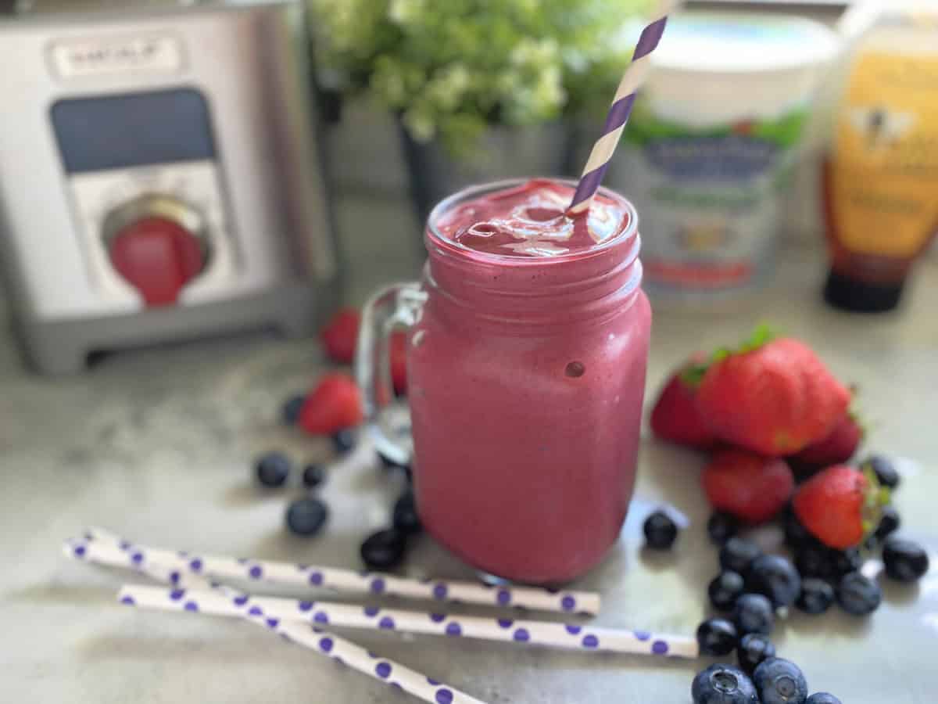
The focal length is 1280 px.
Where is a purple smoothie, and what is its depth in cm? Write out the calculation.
Location: (529, 377)
Edge pixels: (520, 580), (535, 180)
Size in the image = √((535 − 520)² + (580 − 180)²) = 400 px
Real size ≈ 14.7 cm
Depth = focal length × real size ÷ size in the image = 1280 × 14.7 ÷ 400 = 47.0 cm
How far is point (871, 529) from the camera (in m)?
0.503
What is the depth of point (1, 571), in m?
0.518
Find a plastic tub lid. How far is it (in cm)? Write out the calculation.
Location: (742, 42)
Edge pixels: (633, 38), (838, 42)
Size in the image = √((838 − 633)² + (42 − 38)²) = 205 px
Real size ≈ 10.3 cm
Depth = focal length × real size ÷ size in the image = 1280 × 10.3 ÷ 205 = 64.3 cm
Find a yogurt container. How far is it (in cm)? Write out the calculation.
Location: (719, 145)
Edge pixels: (674, 294), (756, 15)
Size in the image = √((756 − 674)² + (294 − 15)²) = 291 px
Real size ≈ 14.5 cm
Depth = focal length × real size ÷ size in the image = 1280 × 14.5 ÷ 291 = 63.8 cm
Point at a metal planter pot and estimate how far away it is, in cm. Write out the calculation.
Location: (484, 161)
Edge pixels: (411, 177), (568, 142)
Size in the image = √((568 − 411)² + (177 − 142)²) = 161 px
Real size ≈ 8.1 cm
Depth = focal length × real size ÷ size in the image = 1280 × 8.1 ÷ 161 = 64.4 cm
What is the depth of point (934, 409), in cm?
59.2
